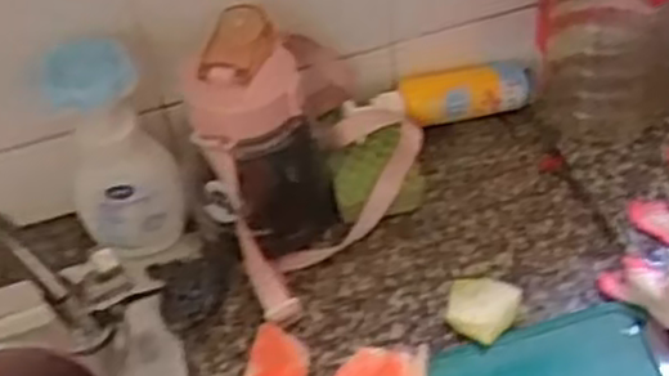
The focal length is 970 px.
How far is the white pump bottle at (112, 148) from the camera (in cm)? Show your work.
Edge pixels: (82, 36), (149, 257)
Actual size ≈ 17.1 cm
Size in the image = √((149 − 82)² + (257 − 36)²) = 231 px
Distance = focal length × actual size / size in the image = 970 × 17.1 / 231 = 71.8 cm
